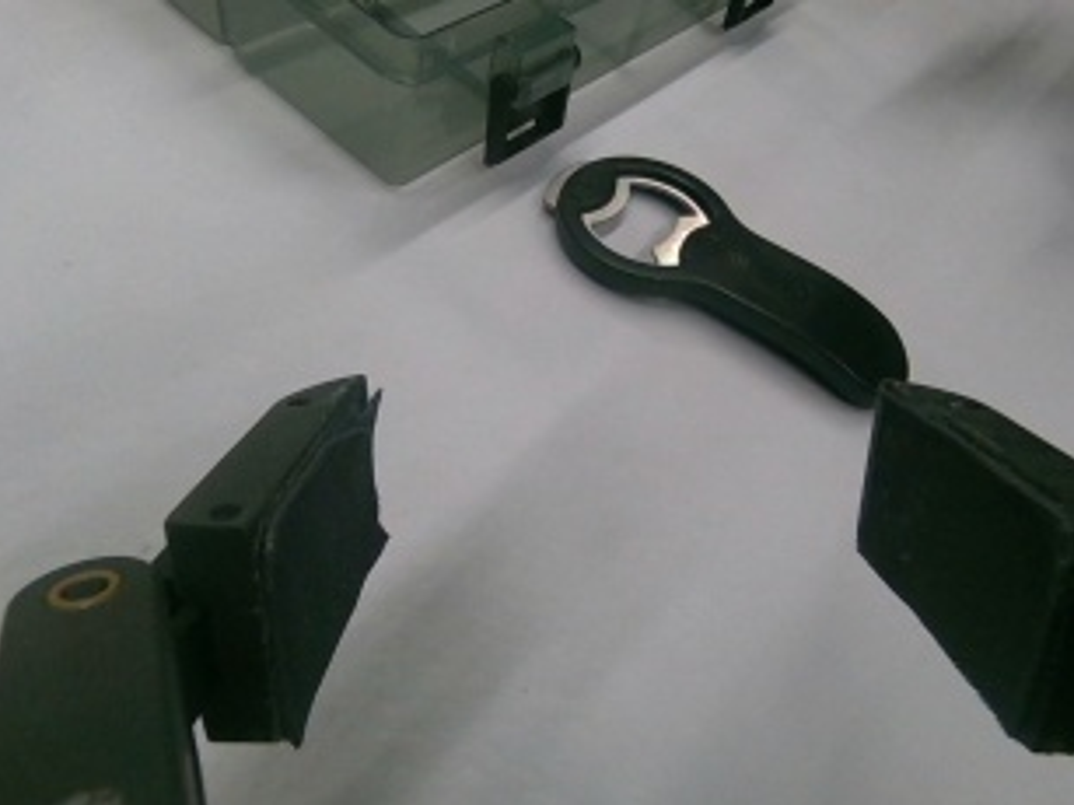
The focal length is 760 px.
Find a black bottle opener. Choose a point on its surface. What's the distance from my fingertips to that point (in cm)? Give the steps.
Where the fingertips would meet: pixel (610, 434), depth ≈ 11.2 cm
Black bottle opener: pixel (725, 271), depth ≈ 18.5 cm
Forward = object depth - fingertip depth = 18.5 - 11.2 = 7.3 cm
Right of the fingertips ≈ 3.5 cm
Down from the fingertips ≈ -3.8 cm
Distance = √(forward² + right² + down²) = √(7.3² + 3.5² + (-3.8)²) = 8.9 cm
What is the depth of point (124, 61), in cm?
19.3
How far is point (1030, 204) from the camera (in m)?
0.251
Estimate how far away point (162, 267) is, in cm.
16.3
